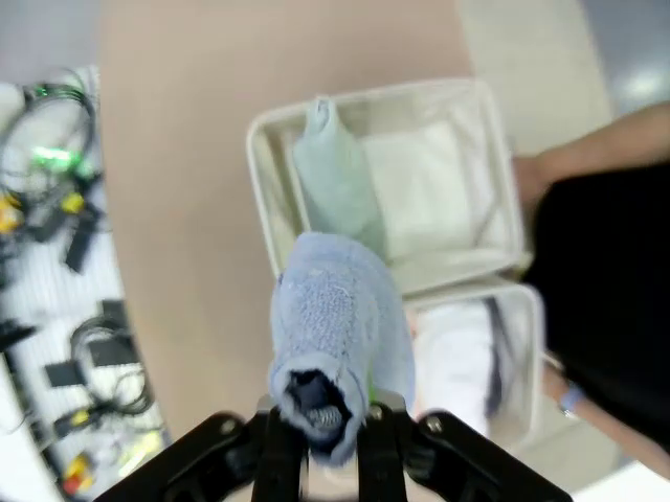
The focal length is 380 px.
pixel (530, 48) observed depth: 128.4 centimeters.
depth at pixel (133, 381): 71.1 centimeters.
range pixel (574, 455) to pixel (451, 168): 184.6 centimeters.
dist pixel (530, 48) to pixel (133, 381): 180.1 centimeters.
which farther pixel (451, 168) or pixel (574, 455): Pixel (574, 455).
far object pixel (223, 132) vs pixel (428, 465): Pixel (223, 132).
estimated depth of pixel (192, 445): 9.3 centimeters.
